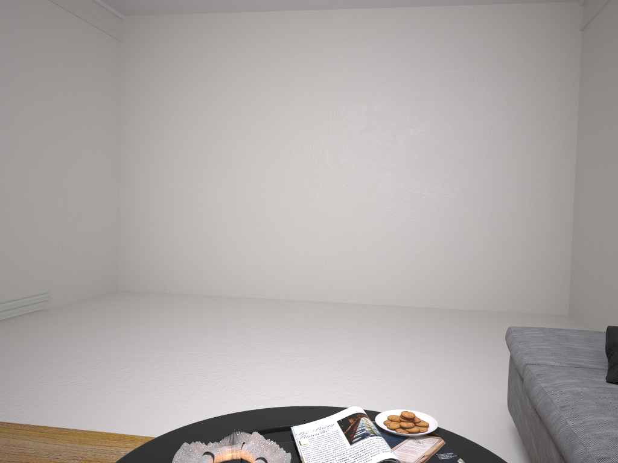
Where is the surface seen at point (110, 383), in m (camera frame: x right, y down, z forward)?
(-1.26, 0.87, 3.08)

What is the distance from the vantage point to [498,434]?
2.51 m

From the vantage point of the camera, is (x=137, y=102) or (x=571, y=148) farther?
(x=137, y=102)

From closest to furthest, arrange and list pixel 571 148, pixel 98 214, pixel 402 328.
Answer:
pixel 402 328
pixel 571 148
pixel 98 214

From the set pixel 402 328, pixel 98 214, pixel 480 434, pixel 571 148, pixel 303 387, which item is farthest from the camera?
pixel 98 214

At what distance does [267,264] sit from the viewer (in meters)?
6.06

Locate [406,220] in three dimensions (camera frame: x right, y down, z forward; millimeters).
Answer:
(825, -121, 5795)

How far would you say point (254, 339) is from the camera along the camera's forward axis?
4.20 m

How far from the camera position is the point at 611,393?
171cm

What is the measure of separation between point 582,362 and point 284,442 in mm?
1361

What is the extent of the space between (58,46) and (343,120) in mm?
2910

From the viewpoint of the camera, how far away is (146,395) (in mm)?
2890

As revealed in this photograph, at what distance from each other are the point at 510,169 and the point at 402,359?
2795mm

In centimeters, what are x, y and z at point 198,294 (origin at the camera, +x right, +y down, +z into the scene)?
(-153, 72, 620)

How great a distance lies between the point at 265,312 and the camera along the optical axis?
526 centimetres

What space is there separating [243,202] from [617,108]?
3.80 m

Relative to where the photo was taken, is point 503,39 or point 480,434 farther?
point 503,39

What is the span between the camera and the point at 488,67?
18.4 feet

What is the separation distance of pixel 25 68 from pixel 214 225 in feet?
7.87

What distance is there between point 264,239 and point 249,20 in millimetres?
2458

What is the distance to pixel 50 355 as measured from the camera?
11.8ft

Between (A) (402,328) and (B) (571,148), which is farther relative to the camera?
(B) (571,148)

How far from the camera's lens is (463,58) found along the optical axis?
564cm
